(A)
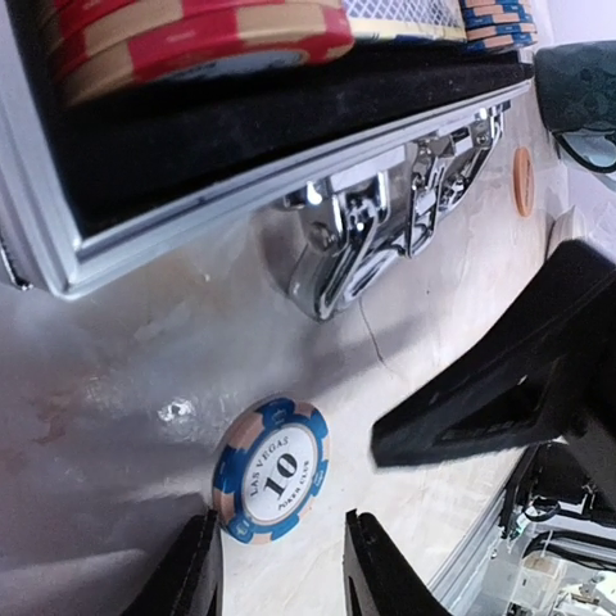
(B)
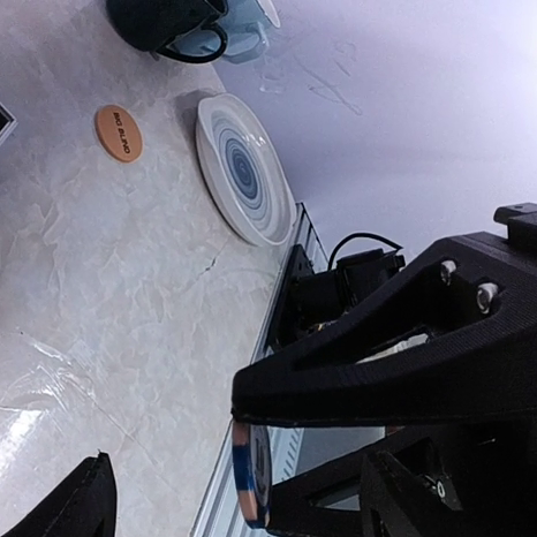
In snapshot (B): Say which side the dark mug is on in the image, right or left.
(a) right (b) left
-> (b) left
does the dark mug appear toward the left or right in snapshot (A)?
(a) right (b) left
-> (a) right
